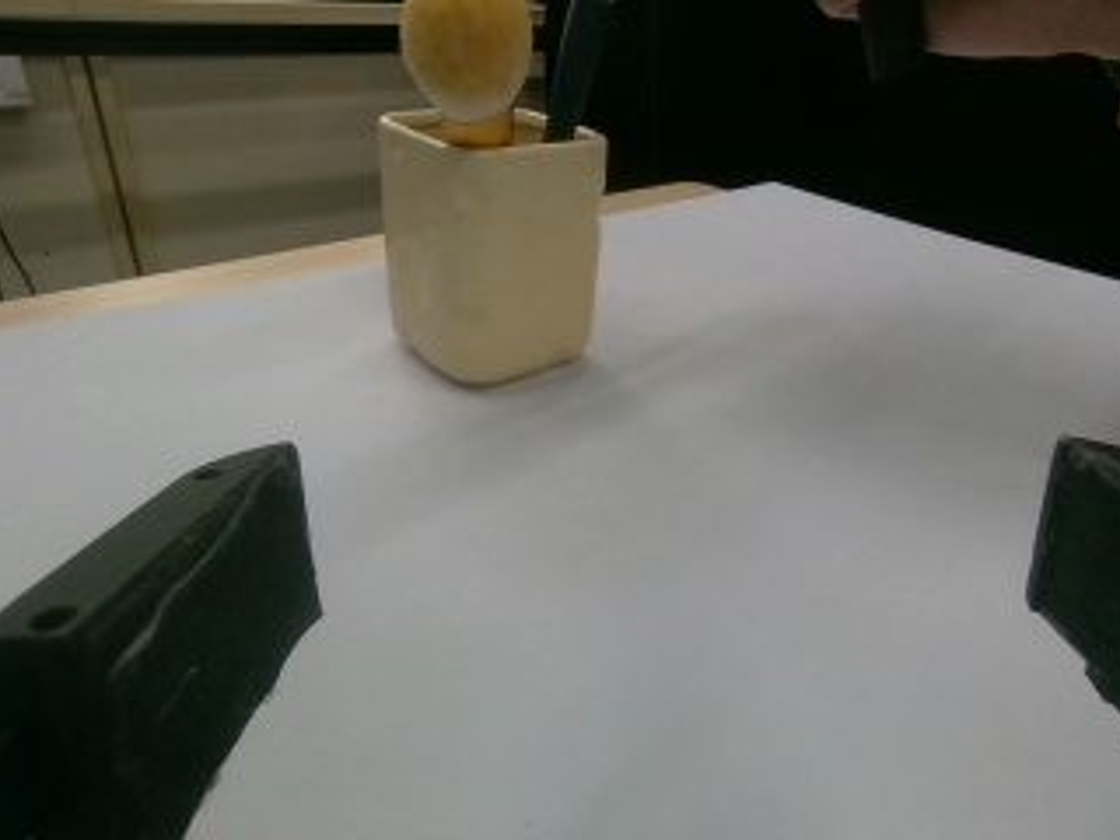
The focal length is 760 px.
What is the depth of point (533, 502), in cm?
28.5
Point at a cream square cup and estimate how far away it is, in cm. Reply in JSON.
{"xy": [488, 208], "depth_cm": 30.4}
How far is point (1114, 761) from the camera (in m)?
0.20
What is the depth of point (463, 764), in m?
0.19
